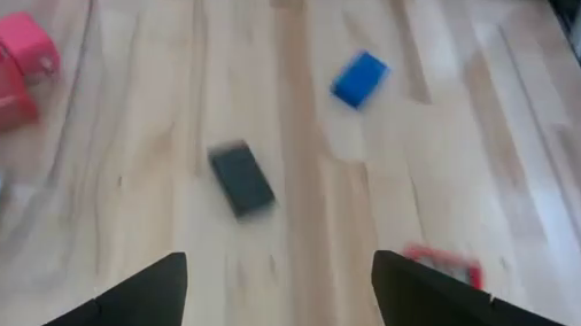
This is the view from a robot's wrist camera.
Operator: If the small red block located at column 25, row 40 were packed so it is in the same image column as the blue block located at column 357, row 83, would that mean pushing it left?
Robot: no
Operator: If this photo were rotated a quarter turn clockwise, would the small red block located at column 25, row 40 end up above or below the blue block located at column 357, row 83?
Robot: above
